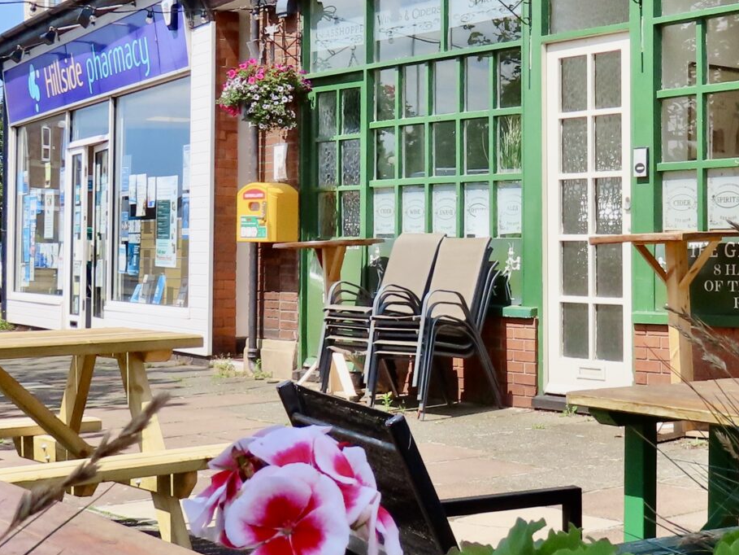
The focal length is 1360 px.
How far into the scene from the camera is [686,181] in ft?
25.2

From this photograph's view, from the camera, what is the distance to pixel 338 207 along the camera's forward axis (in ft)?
34.7

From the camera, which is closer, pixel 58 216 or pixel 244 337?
pixel 244 337

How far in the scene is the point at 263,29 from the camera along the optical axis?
446 inches

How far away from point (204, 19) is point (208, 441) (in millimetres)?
5790

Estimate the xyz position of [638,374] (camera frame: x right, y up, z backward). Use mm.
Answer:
(1589, -574, -7934)

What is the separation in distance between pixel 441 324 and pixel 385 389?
102cm

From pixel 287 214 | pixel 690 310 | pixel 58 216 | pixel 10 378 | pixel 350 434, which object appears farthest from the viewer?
pixel 58 216

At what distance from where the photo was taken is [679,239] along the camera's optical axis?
22.7 feet

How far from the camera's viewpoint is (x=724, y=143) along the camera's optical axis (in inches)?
293

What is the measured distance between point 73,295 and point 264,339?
518cm

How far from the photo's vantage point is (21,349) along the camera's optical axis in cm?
462

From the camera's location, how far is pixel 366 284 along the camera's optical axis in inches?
395

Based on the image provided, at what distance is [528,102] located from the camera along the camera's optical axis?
8.69 metres

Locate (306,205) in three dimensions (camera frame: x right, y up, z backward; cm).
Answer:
(-49, 58, -1088)

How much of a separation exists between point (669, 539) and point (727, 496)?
10.1 inches

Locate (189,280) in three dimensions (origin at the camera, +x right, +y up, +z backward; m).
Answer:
(-1.63, -0.01, -12.73)

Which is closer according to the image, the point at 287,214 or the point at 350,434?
the point at 350,434

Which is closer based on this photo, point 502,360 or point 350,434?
point 350,434

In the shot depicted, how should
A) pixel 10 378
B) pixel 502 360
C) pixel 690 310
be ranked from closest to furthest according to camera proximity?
pixel 10 378, pixel 690 310, pixel 502 360

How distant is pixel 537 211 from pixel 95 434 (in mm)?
3737

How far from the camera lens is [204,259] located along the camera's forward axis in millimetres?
12029

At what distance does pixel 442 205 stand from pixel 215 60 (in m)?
3.42
